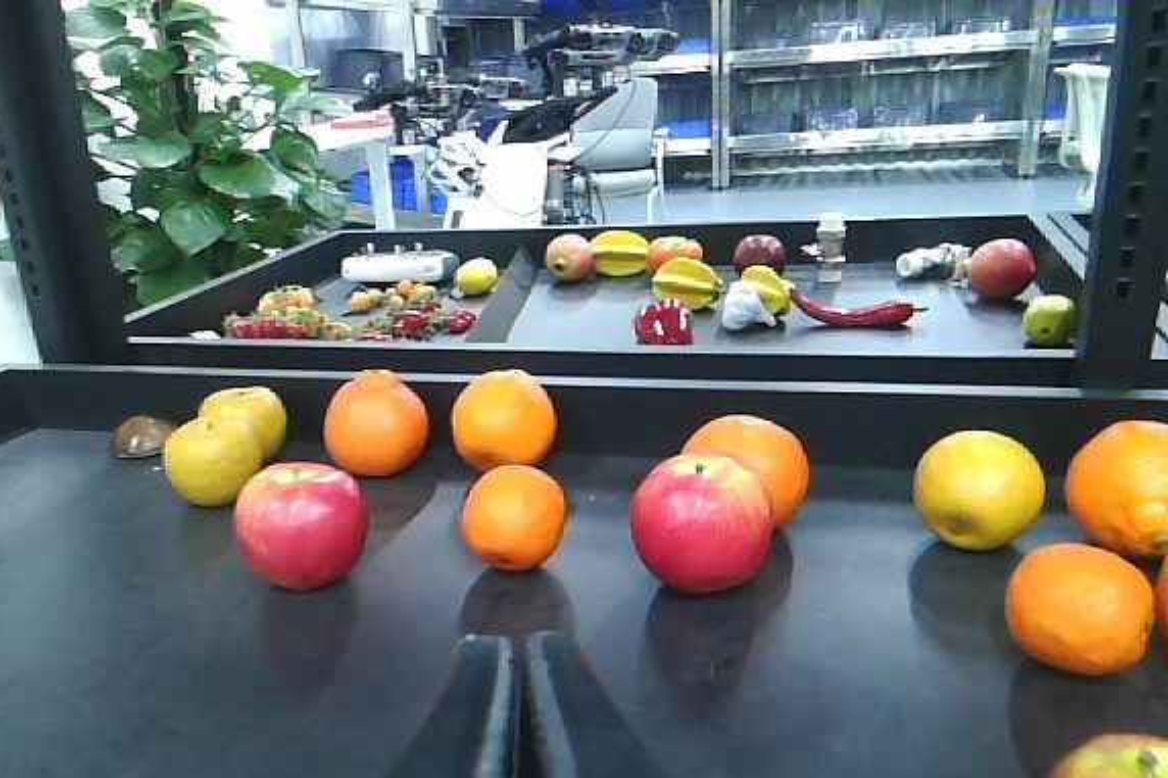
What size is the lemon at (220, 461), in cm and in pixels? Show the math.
True size ~ 7.9 cm
Edge pixels: (164, 461), (260, 461)
Apparent size = 260 - 164 = 96 px
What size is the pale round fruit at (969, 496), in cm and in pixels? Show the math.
True size ~ 8.3 cm
Edge pixels: (934, 532), (1022, 444)
Apparent size = sqrt((1022 - 934)**2 + (532 - 444)**2) = 124 px
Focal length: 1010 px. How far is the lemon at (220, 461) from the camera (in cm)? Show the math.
Distance from the camera = focal length * true size / apparent size = 1010 * 7.9 / 96 = 83.1 cm
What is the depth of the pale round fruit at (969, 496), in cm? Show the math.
Distance from the camera = focal length * true size / apparent size = 1010 * 8.3 / 124 = 67.6 cm
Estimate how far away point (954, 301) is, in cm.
134.8
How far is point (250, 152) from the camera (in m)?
2.445
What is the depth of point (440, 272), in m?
1.618
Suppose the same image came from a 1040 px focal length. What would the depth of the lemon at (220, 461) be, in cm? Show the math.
Distance from the camera = focal length * true size / apparent size = 1040 * 7.9 / 96 = 85.6 cm
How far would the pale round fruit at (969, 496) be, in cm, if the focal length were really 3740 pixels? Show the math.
Distance from the camera = focal length * true size / apparent size = 3740 * 8.3 / 124 = 250.3 cm
